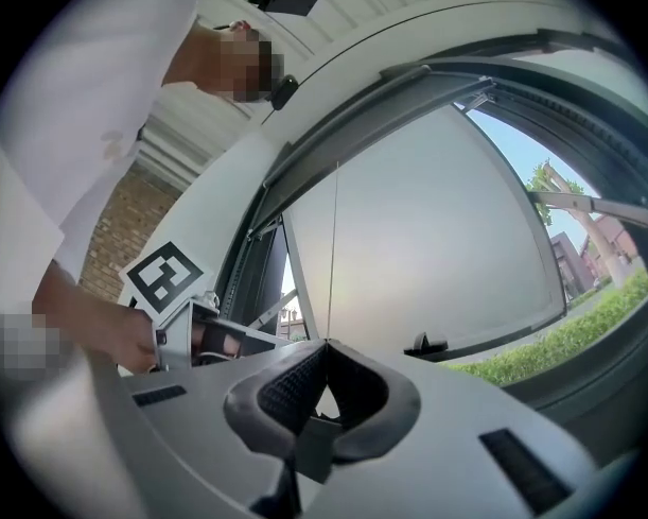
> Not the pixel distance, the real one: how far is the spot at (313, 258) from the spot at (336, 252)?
around 0.107 m
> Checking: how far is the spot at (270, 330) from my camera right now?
around 0.485 m
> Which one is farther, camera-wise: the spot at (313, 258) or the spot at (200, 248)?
the spot at (313, 258)
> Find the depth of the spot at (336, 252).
around 0.565 m
